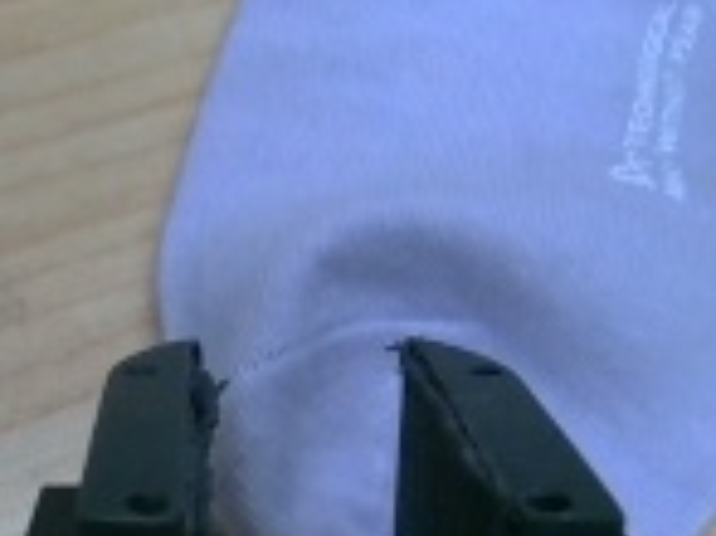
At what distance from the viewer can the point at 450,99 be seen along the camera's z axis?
154 millimetres

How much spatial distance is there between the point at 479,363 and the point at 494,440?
0.014 m

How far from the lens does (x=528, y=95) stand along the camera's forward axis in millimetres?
157

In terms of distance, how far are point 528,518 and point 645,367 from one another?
0.057 meters

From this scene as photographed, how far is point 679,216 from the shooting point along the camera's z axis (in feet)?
0.500

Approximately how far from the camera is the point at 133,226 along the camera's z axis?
0.461 feet

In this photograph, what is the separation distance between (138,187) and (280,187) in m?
0.020

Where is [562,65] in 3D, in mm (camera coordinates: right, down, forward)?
(28, -29, 162)

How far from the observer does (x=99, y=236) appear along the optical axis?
0.455 feet

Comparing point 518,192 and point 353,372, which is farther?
point 518,192

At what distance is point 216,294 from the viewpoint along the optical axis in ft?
0.397

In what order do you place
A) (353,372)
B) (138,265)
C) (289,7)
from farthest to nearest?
(289,7), (138,265), (353,372)

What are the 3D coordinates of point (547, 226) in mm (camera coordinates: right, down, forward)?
(23, -5, 138)

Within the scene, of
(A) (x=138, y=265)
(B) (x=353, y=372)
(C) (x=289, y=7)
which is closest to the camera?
(B) (x=353, y=372)

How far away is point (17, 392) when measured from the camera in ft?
0.412

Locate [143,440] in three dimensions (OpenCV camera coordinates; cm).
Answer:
(-1.7, 1.3, 8.0)

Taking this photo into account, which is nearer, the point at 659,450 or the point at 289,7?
the point at 659,450

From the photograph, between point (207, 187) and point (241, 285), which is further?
point (207, 187)

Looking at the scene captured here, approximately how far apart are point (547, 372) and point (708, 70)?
67 millimetres

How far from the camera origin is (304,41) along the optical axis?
15.7 centimetres

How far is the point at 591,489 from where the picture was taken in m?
0.077

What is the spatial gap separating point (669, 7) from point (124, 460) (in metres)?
0.125

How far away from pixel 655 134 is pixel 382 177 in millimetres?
42
